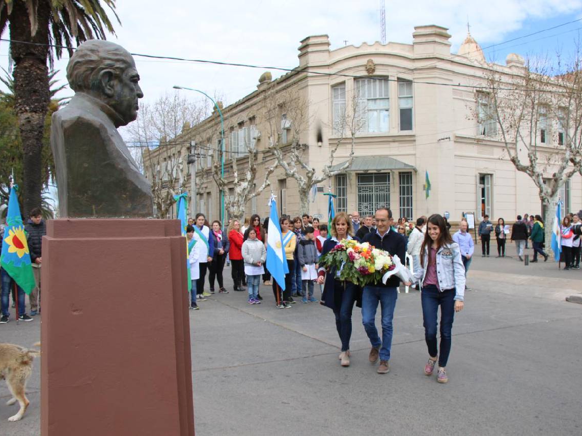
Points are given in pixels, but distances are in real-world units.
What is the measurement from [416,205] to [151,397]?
2465cm

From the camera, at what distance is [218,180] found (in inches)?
1114

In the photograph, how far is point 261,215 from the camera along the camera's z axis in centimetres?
3297

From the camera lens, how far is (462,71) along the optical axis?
88.6 ft

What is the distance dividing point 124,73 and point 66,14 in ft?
42.8

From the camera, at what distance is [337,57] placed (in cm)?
2719

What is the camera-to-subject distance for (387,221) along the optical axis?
6383 mm

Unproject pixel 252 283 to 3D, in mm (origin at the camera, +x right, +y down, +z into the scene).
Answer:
(-855, 1471, 11507)

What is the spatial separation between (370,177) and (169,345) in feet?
81.1

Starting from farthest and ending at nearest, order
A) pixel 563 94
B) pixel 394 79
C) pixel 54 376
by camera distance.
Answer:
pixel 394 79 > pixel 563 94 > pixel 54 376

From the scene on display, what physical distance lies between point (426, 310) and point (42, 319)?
413 cm

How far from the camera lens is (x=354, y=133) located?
82.7 ft

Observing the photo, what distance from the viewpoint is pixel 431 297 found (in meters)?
5.91

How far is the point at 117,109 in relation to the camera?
3613 mm

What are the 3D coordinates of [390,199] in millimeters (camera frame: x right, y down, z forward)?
(5205, -984, 26799)

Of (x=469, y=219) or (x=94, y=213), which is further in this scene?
(x=469, y=219)

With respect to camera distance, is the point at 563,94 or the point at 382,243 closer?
the point at 382,243

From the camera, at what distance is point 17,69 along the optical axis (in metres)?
13.9

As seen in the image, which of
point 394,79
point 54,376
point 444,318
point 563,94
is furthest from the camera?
point 394,79

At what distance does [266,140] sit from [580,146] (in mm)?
18036

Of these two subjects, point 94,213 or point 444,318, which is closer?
point 94,213

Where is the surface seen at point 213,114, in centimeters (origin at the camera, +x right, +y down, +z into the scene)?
(-536, -720, 3559)

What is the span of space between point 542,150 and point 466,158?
6910 mm
